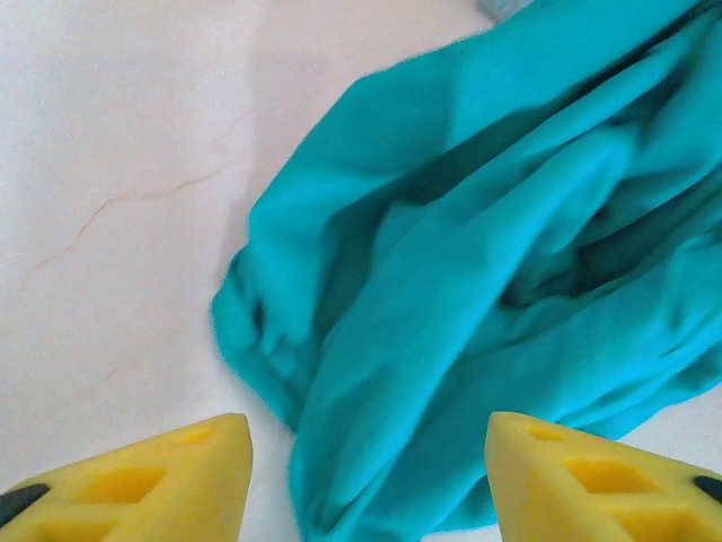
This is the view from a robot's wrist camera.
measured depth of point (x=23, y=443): 18.9 cm
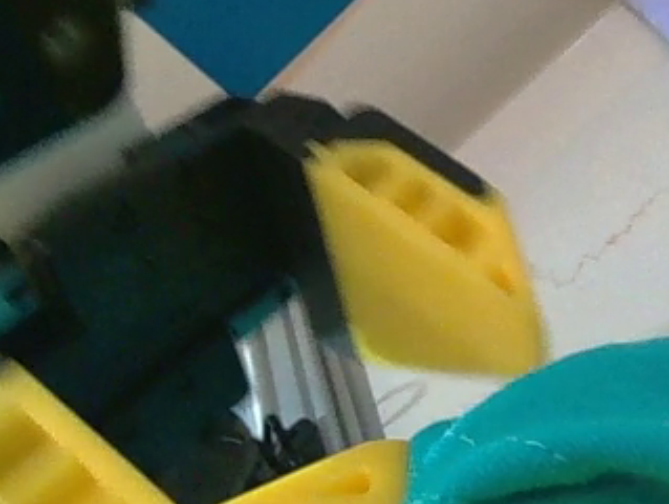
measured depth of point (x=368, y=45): 67.8 cm
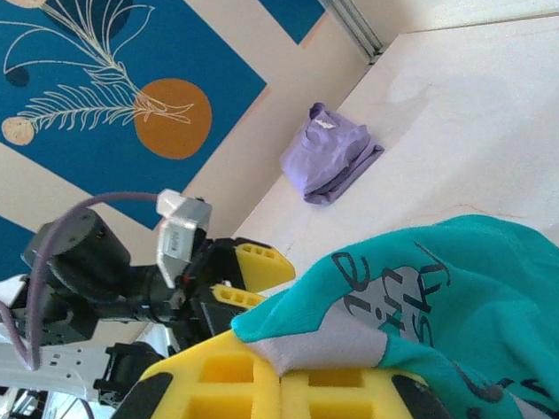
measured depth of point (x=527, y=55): 46.0 cm
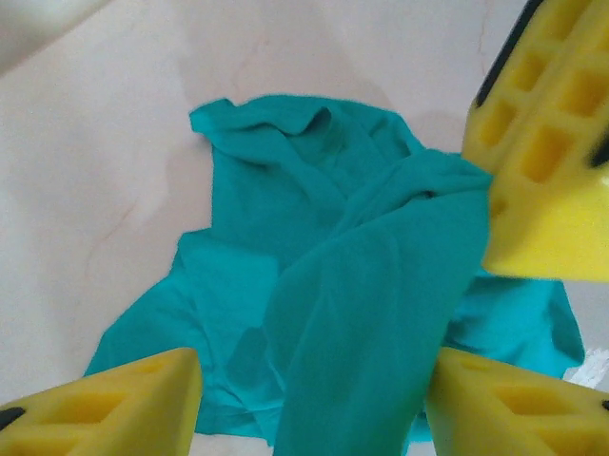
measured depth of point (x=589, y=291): 28.8 cm
